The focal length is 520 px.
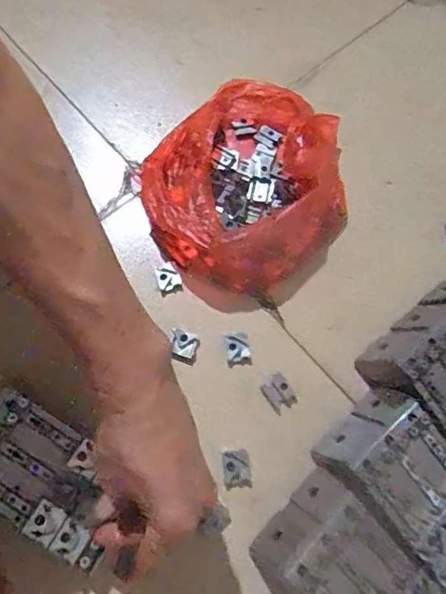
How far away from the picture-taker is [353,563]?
40.2 cm

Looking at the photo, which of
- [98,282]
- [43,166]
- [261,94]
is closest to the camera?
[43,166]

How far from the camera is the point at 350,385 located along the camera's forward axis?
0.49 metres

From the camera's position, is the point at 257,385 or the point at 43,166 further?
the point at 257,385

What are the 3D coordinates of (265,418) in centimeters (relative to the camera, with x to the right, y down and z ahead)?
(3.7, 10.3, 47.9)

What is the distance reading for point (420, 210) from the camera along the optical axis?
54.7 centimetres

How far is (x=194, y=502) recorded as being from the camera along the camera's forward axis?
35.1cm

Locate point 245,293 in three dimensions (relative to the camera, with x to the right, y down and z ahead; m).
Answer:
(0.021, -0.006, 0.501)

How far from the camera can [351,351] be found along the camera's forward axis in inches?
19.64

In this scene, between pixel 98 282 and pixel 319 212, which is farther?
pixel 319 212

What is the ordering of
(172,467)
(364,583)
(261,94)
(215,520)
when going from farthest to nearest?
(261,94) > (215,520) > (364,583) > (172,467)

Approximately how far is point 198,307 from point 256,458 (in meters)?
0.14

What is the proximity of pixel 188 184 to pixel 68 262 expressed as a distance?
236mm

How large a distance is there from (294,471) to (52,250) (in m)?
0.29

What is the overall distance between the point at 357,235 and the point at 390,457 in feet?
0.73

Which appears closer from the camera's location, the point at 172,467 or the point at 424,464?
the point at 172,467

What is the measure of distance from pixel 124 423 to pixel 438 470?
248 mm

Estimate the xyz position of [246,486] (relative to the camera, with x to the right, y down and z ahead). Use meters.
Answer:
(0.019, 0.154, 0.461)

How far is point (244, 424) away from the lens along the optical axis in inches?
18.74

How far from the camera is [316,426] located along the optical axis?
18.71 inches

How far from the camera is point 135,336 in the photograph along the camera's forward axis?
323 millimetres

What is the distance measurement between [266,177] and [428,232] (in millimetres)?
178

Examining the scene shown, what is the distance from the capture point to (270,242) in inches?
18.59
